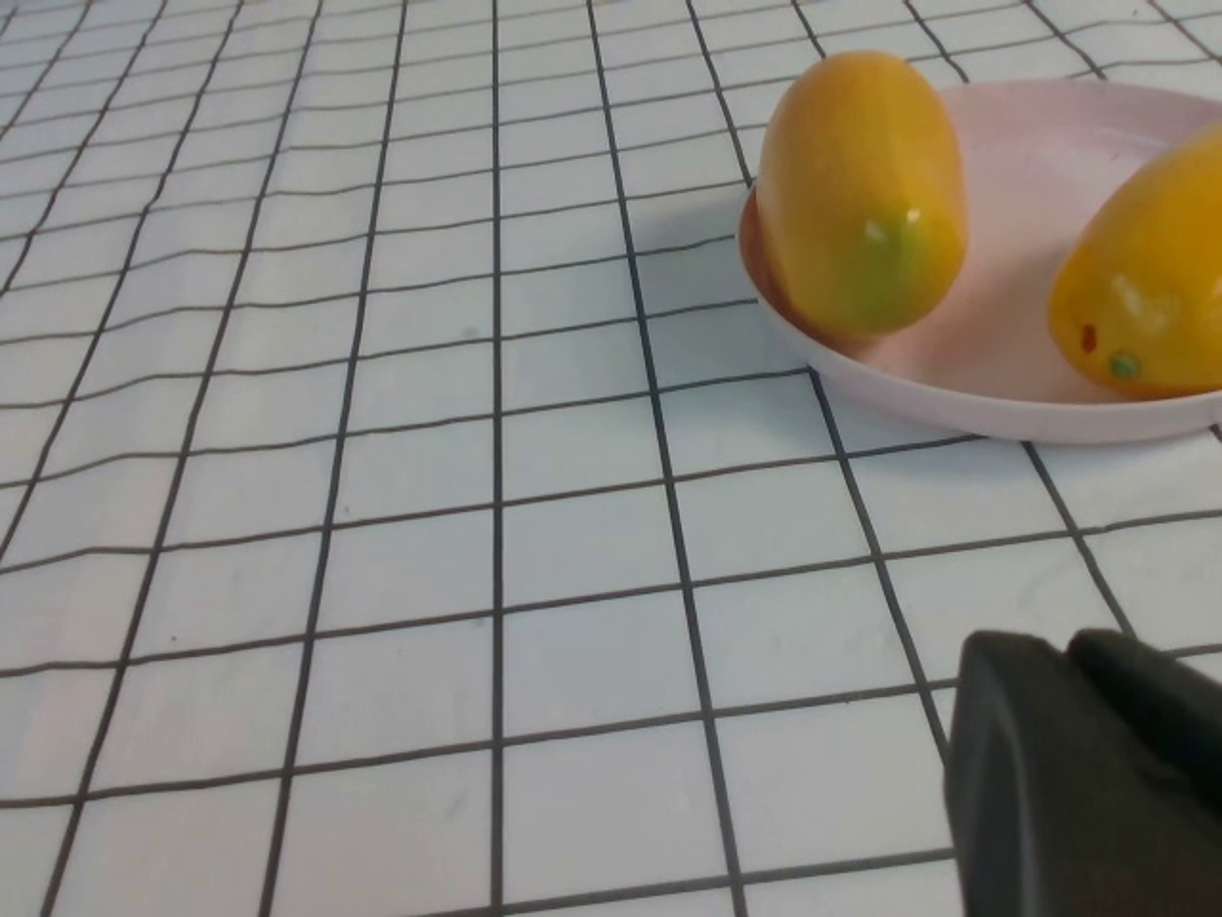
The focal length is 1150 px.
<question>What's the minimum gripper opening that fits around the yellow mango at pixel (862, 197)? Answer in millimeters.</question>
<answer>59 mm</answer>
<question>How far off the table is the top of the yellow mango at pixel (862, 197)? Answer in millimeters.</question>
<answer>71 mm</answer>
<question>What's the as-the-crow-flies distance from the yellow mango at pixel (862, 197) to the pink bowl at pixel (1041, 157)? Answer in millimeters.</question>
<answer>144 mm</answer>
